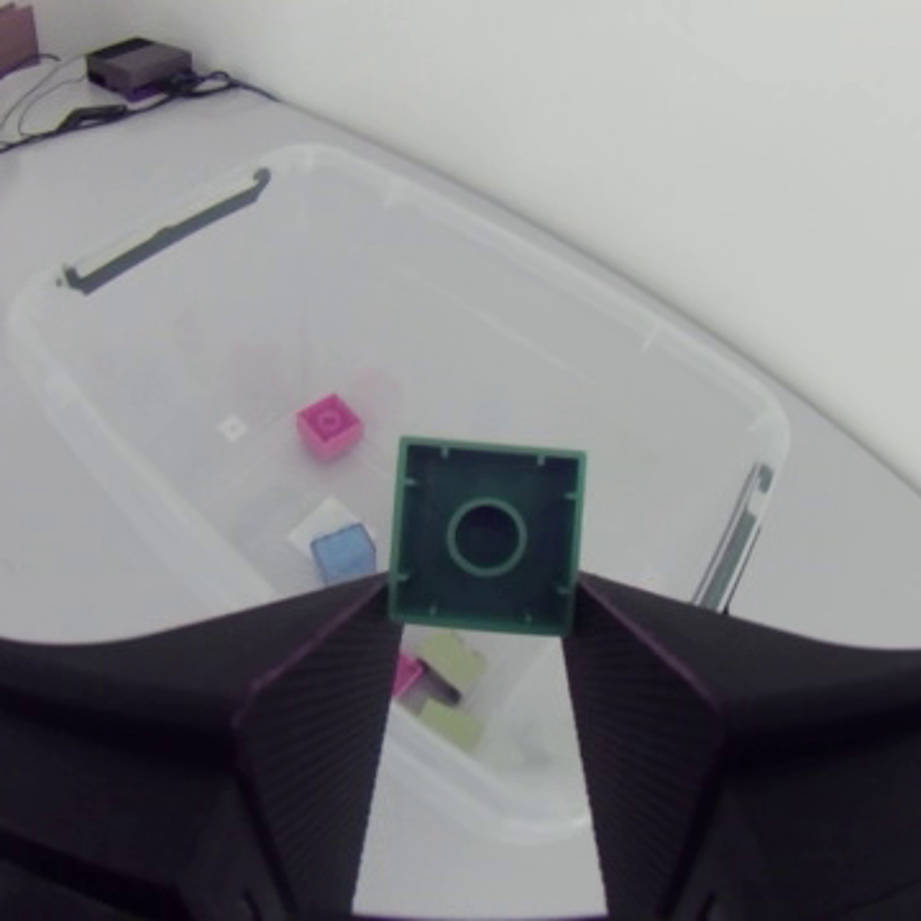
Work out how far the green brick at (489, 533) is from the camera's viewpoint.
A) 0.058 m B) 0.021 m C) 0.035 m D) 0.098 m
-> D
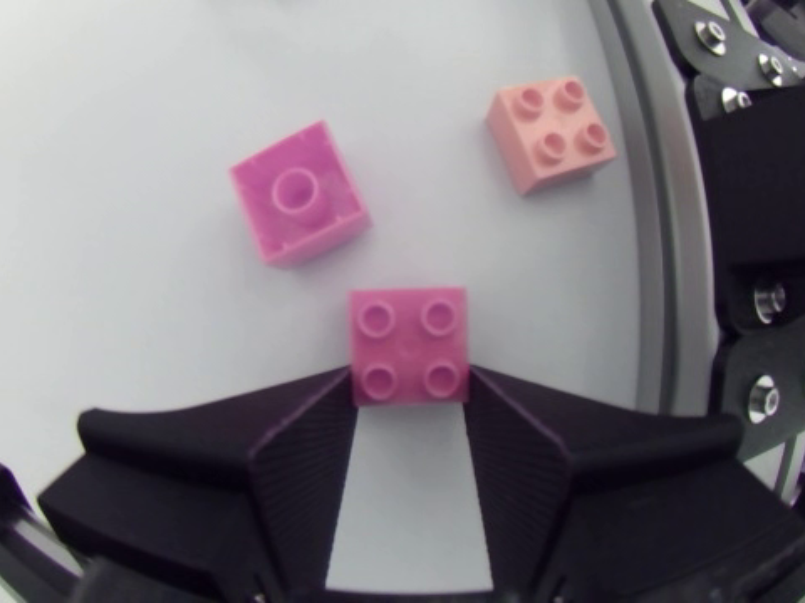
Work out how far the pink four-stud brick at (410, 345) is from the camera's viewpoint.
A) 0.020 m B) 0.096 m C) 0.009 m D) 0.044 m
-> B
